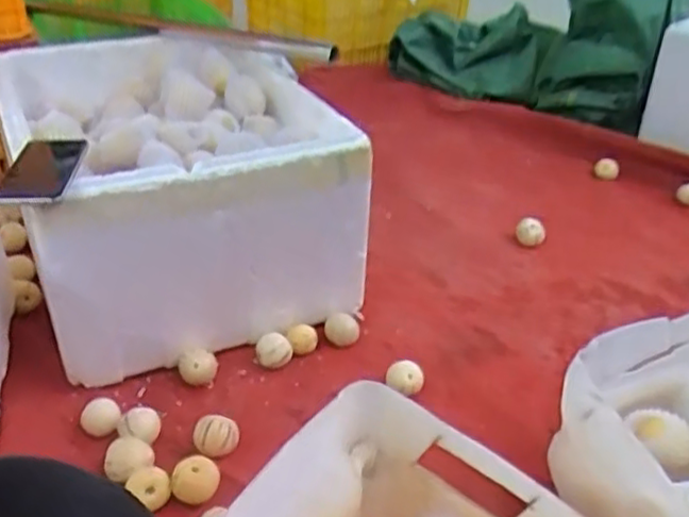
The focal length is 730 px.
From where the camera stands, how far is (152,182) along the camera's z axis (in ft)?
2.87

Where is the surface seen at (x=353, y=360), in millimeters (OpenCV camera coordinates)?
(13, 148, 1069)

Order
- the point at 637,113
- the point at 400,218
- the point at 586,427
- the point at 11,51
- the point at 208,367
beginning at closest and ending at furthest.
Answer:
the point at 586,427 < the point at 208,367 < the point at 11,51 < the point at 400,218 < the point at 637,113

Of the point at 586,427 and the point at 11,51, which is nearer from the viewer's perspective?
the point at 586,427

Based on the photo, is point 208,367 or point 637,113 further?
point 637,113

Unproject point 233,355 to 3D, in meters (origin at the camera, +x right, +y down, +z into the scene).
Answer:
(-0.161, 0.141, 1.062)

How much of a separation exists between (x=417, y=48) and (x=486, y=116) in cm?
38.1

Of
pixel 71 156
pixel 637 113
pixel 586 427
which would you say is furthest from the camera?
pixel 637 113

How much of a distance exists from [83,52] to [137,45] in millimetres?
101

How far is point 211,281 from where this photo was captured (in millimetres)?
1035

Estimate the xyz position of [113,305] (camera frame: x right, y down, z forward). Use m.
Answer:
(-0.319, 0.065, 1.008)

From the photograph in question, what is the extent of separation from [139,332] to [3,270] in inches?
9.42

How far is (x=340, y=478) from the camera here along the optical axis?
0.59 meters

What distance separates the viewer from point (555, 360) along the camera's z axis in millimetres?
1048

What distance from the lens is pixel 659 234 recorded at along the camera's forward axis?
1.32 m

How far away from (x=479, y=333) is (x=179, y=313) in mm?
456

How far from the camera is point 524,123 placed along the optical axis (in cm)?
175.6

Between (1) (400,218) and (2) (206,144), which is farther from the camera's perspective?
(1) (400,218)

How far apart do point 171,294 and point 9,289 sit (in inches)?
10.28

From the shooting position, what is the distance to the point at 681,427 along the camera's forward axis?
75.5cm

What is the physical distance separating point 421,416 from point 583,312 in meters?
0.66

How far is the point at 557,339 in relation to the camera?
1.12 m

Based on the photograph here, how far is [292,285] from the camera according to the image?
3.553 ft
